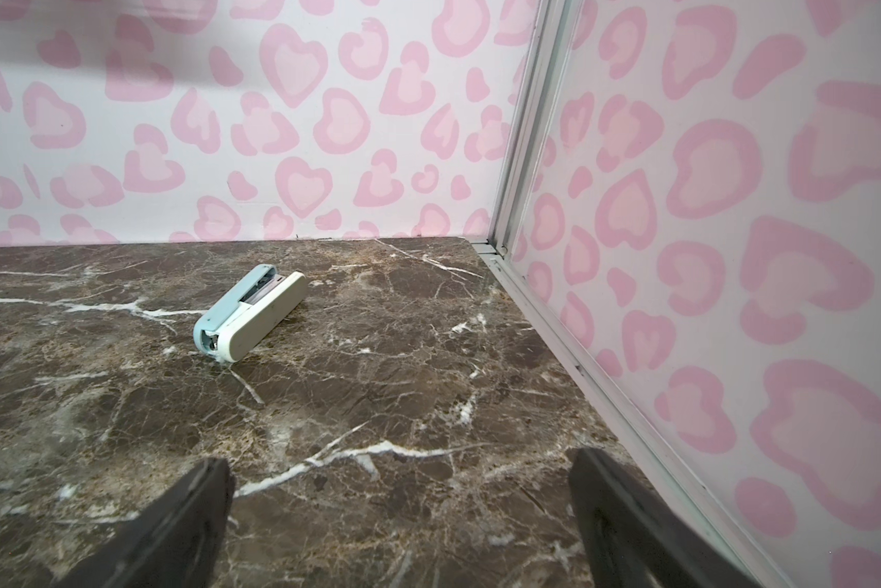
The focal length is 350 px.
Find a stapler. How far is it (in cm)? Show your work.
Pixel: (267, 294)
Edges: (205, 353), (284, 277)
Size in the image = sqrt((284 - 205)^2 + (353 - 277)^2) = 110 px
Physical size ≈ 9.4 cm
Depth = focal length * physical size / size in the image = 350 * 9.4 / 110 = 29.9 cm
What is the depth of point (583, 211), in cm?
40.4
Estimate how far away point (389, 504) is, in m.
0.20
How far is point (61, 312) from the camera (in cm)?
31.3
